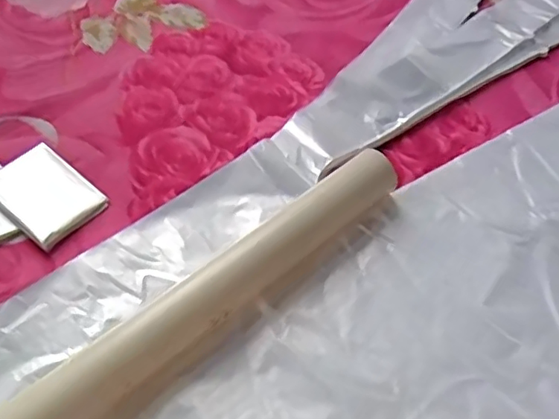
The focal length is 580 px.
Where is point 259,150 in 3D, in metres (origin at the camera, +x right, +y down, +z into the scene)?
(-0.017, -0.049, 0.479)

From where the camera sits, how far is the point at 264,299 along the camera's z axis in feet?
1.360

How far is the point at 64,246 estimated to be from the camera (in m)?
0.439

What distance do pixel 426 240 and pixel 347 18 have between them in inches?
10.75

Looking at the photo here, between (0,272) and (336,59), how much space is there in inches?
14.04

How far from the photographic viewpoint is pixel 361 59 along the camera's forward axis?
1.846ft

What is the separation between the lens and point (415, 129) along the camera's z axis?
0.519 m

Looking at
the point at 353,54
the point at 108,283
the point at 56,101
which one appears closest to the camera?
the point at 108,283

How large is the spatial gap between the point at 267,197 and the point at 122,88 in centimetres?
18.5

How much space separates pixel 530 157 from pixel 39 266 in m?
0.404

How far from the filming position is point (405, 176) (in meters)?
0.493

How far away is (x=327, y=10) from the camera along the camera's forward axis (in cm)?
60.9

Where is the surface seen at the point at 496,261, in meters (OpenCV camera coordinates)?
(0.162, 0.039, 0.439)

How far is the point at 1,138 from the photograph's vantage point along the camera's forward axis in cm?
48.9

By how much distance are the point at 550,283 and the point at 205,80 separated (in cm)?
33.9

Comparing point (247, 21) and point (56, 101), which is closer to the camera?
point (56, 101)

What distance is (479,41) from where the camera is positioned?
0.575 metres

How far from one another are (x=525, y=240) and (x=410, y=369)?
0.143 metres

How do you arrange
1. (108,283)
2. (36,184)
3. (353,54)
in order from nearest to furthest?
(108,283) → (36,184) → (353,54)

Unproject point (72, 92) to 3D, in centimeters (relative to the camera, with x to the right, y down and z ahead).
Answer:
(-19.0, -10.8, 52.4)

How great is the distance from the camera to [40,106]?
1.680ft

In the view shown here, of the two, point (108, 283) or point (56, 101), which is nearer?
point (108, 283)

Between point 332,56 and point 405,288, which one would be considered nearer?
point 405,288
